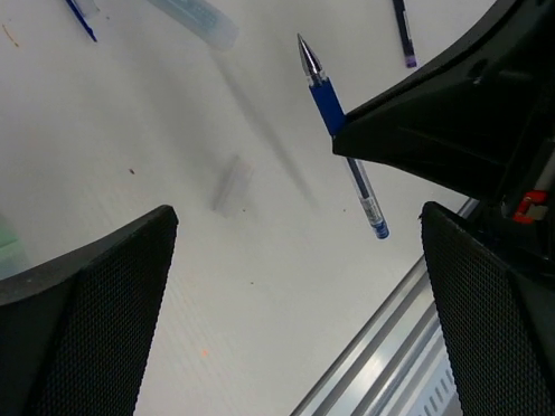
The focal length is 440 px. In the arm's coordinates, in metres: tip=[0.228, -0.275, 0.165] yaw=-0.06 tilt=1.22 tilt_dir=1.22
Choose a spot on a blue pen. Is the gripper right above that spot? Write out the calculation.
Blue pen: pixel (319, 83)
Where the gripper would land: (144, 235)
Gap right in the image: about 0.033 m
Gap up in the image: about 0.064 m
Image right, in the arm's axes = (cos(yaw), sin(yaw)) = (cos(-0.06), sin(-0.06)) = (0.998, -0.060)
Image up, in the arm's axes = (-sin(yaw), cos(yaw)) = (0.060, 0.998)
Move = gap right * image right + gap up * image up = 0.033 * (0.998, -0.060) + 0.064 * (0.060, 0.998) = (0.037, 0.062) m
Target = tip + move = (0.228, -0.275) + (0.037, 0.062) = (0.265, -0.213) m
Length of the move = sqrt(0.037^2 + 0.062^2) = 0.072 m
Lined up (within 0.02 m)? 0.072 >= 0.02, so no
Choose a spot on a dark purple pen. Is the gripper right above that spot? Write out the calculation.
Dark purple pen: pixel (398, 5)
Where the gripper would land: (144, 235)
Gap right in the image: about 0.238 m
Gap up in the image: about 0.245 m
Image right, in the arm's axes = (cos(yaw), sin(yaw)) = (cos(-0.06), sin(-0.06)) = (0.998, -0.060)
Image up, in the arm's axes = (-sin(yaw), cos(yaw)) = (0.060, 0.998)
Move = gap right * image right + gap up * image up = 0.238 * (0.998, -0.060) + 0.245 * (0.060, 0.998) = (0.252, 0.230) m
Target = tip + move = (0.228, -0.275) + (0.252, 0.230) = (0.480, -0.045) m
Length of the move = sqrt(0.252^2 + 0.230^2) = 0.341 m
Lined up (within 0.02 m)? 0.341 >= 0.02, so no
